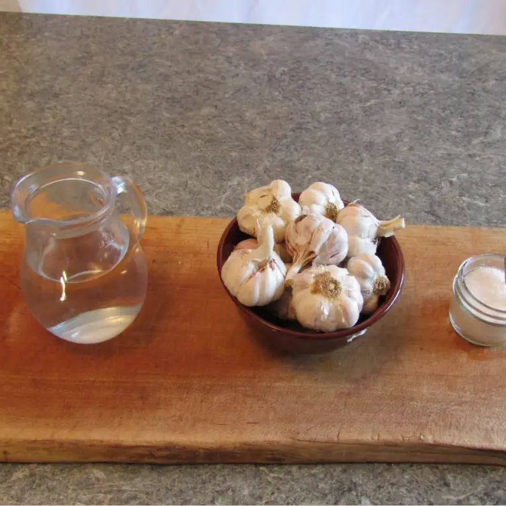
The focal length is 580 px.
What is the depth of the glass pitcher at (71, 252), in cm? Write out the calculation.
Edge pixels: (79, 163), (79, 344)
Real size ≈ 19.1 cm
Apparent size = 344 - 163 = 181 px
Distance = focal length * real size / apparent size = 580 * 19.1 / 181 = 61.2 cm
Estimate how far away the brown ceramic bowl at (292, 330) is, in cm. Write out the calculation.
Edge pixels: (217, 268), (402, 289)
Real size ≈ 19.1 cm
Apparent size = sqrt((402 - 217)^2 + (289 - 268)^2) = 186 px
Distance = focal length * real size / apparent size = 580 * 19.1 / 186 = 59.6 cm
